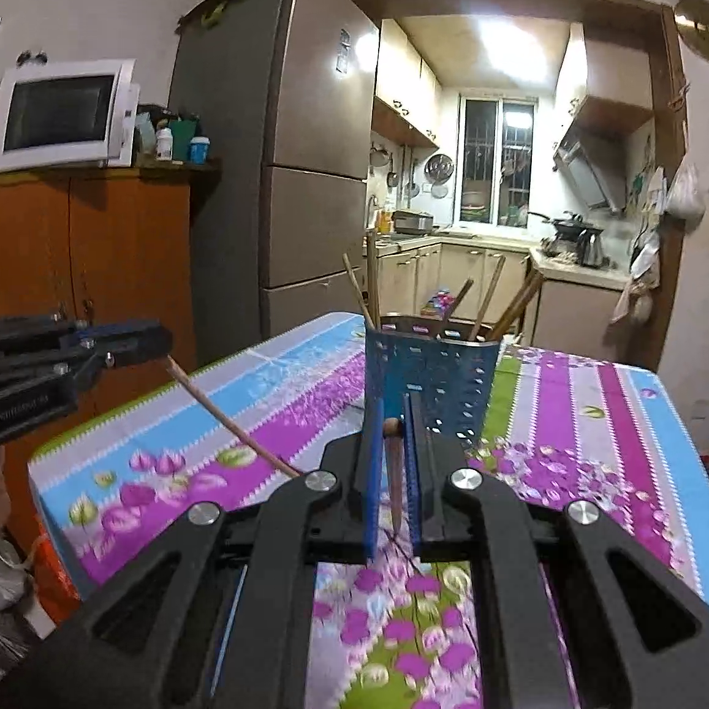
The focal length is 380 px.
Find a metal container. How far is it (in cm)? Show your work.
Location: (417, 223)
Opposite edges: (393, 220), (433, 225)
Size in the image = sqrt((433 - 393)**2 + (225 - 220)**2) = 40 px
Actual size ~ 35.8 cm
Distance = focal length * actual size / size in the image = 380 * 35.8 / 40 = 340.1 cm
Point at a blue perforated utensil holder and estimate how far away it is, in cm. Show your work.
Location: (451, 370)
Opposite edges: (366, 363), (490, 389)
Size in the image = sqrt((490 - 366)**2 + (389 - 363)**2) = 127 px
Actual size ~ 14.4 cm
Distance = focal length * actual size / size in the image = 380 * 14.4 / 127 = 43.1 cm
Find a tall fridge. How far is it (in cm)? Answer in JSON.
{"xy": [277, 71], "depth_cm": 88.0}
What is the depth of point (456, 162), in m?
3.549
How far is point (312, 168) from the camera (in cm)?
111.2
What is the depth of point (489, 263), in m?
3.203
